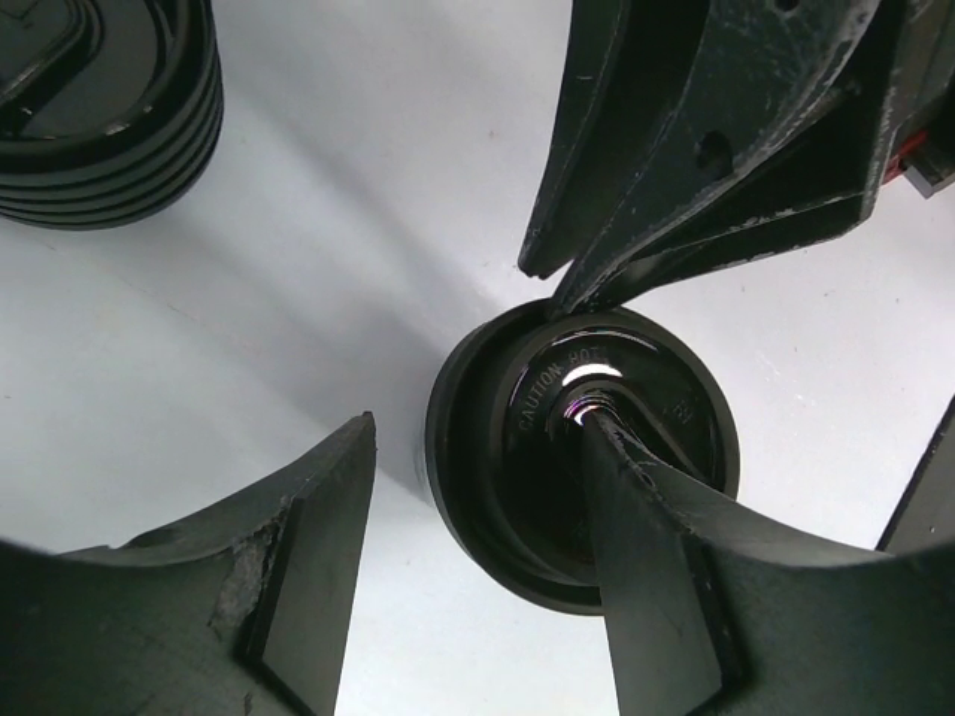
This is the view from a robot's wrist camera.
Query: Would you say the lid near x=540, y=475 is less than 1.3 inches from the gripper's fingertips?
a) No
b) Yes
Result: b) Yes
